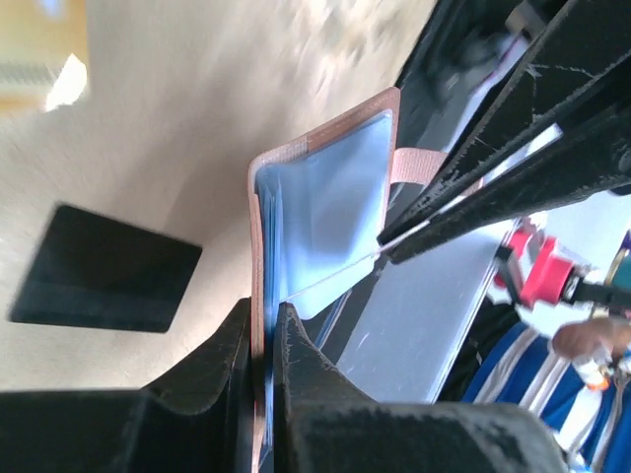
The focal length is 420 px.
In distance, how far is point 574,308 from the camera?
1063 millimetres

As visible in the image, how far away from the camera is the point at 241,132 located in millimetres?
234

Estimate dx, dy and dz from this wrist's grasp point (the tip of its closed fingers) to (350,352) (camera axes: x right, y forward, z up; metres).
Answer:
(0.051, 0.278, -0.090)

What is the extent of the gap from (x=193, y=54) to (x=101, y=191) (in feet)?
0.253

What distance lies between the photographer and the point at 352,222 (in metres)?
0.205

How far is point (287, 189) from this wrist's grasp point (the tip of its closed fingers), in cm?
4.8

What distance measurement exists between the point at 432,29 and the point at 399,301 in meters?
0.276

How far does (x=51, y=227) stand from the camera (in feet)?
0.552

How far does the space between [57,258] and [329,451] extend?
0.597 ft

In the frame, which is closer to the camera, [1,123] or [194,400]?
[194,400]

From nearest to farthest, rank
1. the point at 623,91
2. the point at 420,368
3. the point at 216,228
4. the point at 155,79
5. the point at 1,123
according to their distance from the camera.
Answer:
1. the point at 623,91
2. the point at 1,123
3. the point at 155,79
4. the point at 216,228
5. the point at 420,368

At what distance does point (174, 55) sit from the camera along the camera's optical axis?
0.188m

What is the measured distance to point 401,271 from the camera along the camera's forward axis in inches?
18.15

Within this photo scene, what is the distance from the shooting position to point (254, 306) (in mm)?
120

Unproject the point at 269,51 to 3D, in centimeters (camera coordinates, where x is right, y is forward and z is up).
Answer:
(-2.6, 23.2, 10.2)

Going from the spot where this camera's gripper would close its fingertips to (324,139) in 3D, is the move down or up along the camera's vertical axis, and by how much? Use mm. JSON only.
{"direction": "up", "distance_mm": 64}

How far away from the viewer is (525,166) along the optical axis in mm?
122

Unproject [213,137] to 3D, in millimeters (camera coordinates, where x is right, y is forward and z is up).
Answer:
(-54, 220, 52)

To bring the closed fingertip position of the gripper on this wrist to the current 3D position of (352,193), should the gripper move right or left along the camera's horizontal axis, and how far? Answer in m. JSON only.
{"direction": "right", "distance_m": 0.033}

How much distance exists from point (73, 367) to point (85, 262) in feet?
0.179

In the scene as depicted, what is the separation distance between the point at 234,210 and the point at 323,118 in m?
0.092

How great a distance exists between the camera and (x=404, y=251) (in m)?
0.158

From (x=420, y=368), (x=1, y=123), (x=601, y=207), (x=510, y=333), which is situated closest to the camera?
(x=1, y=123)

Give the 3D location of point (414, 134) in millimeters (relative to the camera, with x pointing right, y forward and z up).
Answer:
(88, 386, 91)

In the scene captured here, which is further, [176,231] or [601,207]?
[601,207]

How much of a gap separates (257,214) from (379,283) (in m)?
0.297

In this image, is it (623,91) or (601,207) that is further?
(601,207)
